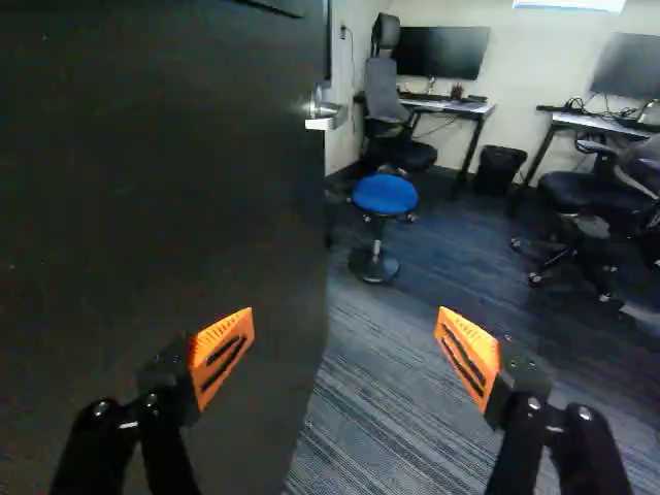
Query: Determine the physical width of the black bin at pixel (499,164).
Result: 31.7 cm
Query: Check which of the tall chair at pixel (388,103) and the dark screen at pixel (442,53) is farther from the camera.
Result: The dark screen
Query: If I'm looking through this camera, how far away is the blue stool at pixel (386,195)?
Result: 121.2 cm
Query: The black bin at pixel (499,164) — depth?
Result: 226.3 cm
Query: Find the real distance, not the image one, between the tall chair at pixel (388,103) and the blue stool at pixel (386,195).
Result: 103.4 cm
